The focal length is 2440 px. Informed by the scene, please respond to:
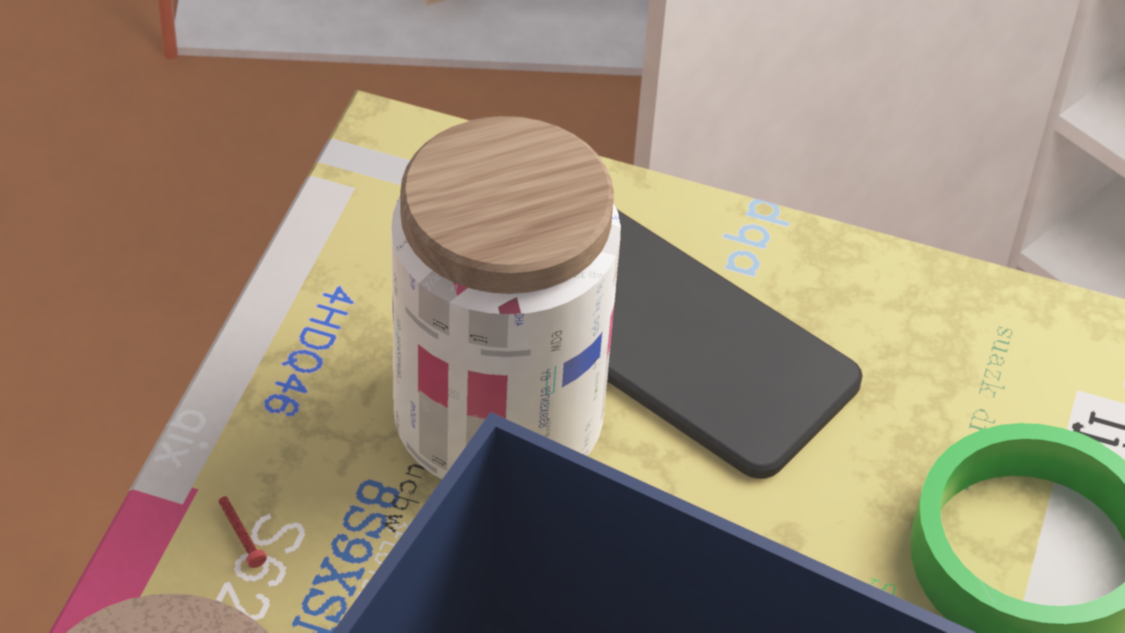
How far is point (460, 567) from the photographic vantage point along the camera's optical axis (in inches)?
32.70

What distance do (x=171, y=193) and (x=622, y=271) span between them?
130.7 cm

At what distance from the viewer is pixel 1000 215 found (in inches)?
76.80

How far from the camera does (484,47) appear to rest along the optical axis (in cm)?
237.1

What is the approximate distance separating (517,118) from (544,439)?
137 millimetres

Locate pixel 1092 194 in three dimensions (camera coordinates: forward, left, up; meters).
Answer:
(2.049, -0.445, 0.102)

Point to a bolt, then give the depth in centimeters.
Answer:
[243, 535], 90.8 centimeters

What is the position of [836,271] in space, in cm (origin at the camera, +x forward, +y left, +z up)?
(101.4, -11.4, 1.9)

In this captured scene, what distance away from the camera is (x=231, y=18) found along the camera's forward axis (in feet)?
7.814

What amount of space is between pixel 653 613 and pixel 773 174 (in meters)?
0.846

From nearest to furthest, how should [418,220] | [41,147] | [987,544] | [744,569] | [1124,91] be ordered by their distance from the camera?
[744,569] < [418,220] < [987,544] < [1124,91] < [41,147]

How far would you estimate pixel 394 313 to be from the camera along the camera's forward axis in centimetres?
89.4

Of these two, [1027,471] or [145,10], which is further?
[145,10]

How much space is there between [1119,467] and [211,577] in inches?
13.51

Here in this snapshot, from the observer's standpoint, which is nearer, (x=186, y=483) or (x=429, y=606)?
(x=429, y=606)

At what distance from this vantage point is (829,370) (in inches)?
38.12

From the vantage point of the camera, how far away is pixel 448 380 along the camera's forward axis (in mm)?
880

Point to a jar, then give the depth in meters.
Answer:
(501,287), 0.839 meters

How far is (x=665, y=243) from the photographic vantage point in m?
1.008
